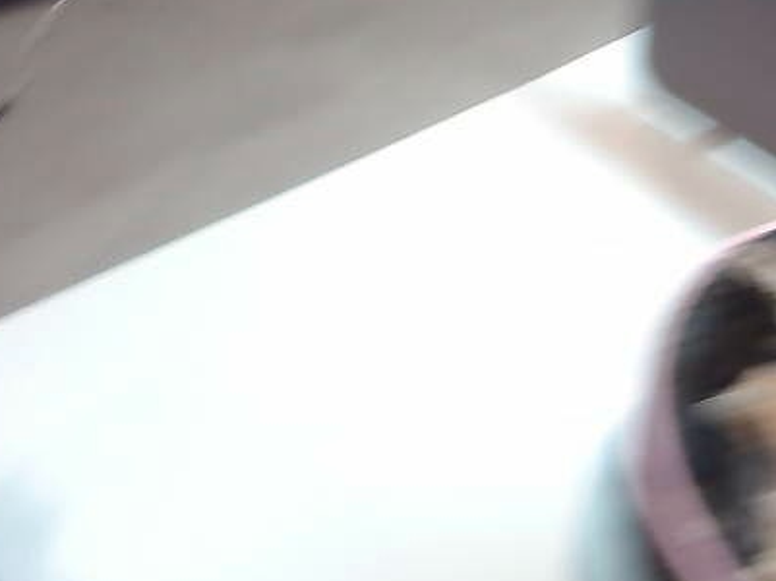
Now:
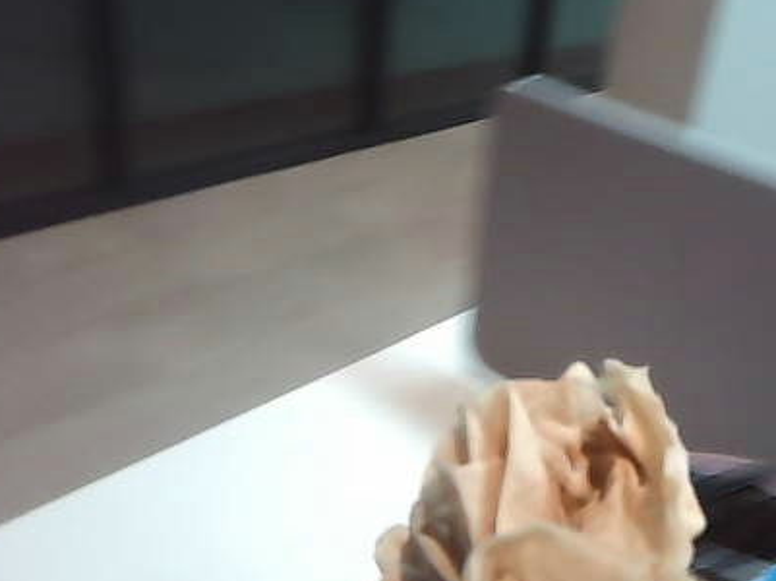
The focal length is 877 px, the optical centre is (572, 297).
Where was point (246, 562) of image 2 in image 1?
[425, 289]
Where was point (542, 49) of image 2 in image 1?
out of view
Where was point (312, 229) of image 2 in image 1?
out of view
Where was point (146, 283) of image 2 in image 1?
[311, 4]
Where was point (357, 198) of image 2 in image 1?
out of view
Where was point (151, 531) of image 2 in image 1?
[334, 255]
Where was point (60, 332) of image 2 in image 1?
[238, 54]
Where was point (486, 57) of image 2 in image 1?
out of view
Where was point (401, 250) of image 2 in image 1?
out of view
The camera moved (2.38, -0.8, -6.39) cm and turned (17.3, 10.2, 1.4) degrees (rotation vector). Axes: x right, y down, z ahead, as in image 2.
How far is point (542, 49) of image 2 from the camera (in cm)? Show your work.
Match in image 1: out of view, so can't triangulate
Depth by eye ≈ 418.2 cm
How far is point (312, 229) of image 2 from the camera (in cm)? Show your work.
Match in image 1: out of view, so can't triangulate
Depth by eye ≈ 295.4 cm
